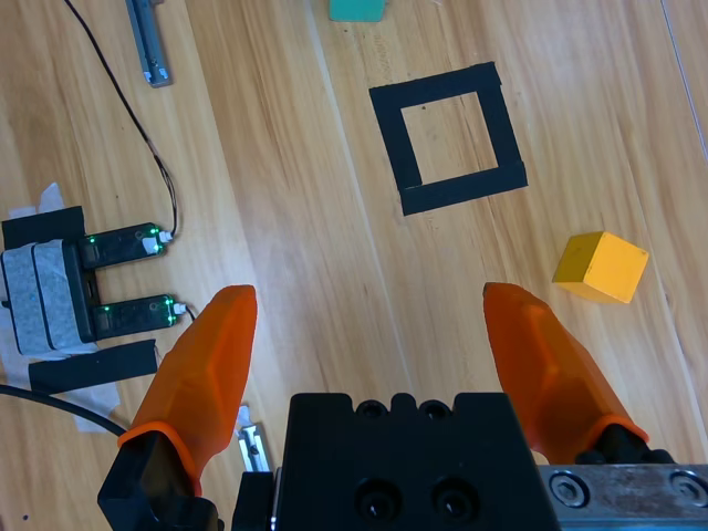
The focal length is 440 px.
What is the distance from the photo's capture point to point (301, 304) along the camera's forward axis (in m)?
0.322

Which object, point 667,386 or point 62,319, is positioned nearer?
point 62,319

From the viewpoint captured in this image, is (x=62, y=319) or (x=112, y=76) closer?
(x=62, y=319)

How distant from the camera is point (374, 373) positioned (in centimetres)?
32.5

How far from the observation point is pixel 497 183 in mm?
337

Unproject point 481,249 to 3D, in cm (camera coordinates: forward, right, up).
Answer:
(33.5, 9.9, 1.9)

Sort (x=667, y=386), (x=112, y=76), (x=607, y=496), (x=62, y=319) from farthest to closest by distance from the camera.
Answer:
(x=667, y=386)
(x=112, y=76)
(x=62, y=319)
(x=607, y=496)

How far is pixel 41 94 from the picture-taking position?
1.028 feet

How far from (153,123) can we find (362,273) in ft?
0.626

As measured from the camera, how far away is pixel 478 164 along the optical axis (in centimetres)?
33.7

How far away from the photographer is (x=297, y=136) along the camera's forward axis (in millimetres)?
327

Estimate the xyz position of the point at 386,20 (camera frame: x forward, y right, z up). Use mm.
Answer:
(335, 26, 198)

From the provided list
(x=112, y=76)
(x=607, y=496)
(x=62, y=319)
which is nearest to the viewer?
(x=607, y=496)

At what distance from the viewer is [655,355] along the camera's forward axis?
1.122ft

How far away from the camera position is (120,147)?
1.038 feet

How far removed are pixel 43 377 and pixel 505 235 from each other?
0.356 metres

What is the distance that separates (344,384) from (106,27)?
12.55 inches

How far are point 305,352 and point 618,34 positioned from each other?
358mm

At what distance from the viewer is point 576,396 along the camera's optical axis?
0.101 meters

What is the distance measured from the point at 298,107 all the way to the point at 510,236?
190 mm

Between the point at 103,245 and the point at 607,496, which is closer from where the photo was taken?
the point at 607,496

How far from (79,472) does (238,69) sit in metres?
0.317

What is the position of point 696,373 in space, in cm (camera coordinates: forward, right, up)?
(34.4, 27.5, -7.9)
